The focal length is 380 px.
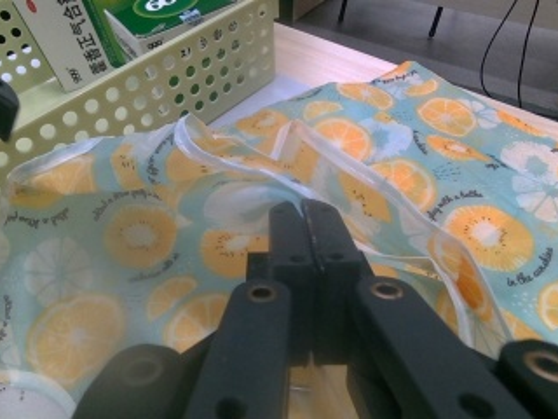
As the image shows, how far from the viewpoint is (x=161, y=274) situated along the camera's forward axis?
0.221 meters

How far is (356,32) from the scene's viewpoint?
1619 mm

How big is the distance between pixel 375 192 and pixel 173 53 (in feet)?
0.571

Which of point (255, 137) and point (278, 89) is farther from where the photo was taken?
point (278, 89)

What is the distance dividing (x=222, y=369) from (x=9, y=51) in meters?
0.423

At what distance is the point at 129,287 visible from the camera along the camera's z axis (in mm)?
222

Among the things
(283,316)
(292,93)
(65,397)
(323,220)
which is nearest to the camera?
(283,316)

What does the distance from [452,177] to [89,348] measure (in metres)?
0.243

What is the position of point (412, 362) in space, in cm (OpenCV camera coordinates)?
(1.9, 2.2, 5.4)

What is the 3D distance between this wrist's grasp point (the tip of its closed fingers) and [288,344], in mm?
55

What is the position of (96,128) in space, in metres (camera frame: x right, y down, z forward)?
(-0.119, -0.053, 0.241)

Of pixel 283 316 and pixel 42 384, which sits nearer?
pixel 283 316

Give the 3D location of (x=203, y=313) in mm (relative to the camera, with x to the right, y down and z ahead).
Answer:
(-42, 58, 209)

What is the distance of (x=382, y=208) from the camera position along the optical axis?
167mm

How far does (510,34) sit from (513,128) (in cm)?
151.7

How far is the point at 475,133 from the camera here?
0.302 meters

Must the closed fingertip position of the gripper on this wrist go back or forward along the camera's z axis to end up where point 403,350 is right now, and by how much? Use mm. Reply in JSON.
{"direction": "back", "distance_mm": 56}

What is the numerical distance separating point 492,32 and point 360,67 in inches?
57.60

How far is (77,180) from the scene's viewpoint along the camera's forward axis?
18.6 centimetres

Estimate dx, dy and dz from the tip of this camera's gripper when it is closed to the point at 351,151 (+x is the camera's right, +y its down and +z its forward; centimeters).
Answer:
(4.8, -4.9, 16.8)

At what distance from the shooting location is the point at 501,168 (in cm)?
24.9

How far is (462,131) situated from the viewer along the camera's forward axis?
1.001 feet

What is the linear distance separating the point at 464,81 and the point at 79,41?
52.65 inches

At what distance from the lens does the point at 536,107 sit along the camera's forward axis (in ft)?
4.032

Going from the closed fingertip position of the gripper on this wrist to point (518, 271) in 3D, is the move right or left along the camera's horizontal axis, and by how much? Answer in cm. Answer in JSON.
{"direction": "right", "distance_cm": 12.5}

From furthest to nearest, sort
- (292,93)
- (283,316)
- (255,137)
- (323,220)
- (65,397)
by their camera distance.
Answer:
(292,93), (255,137), (65,397), (323,220), (283,316)
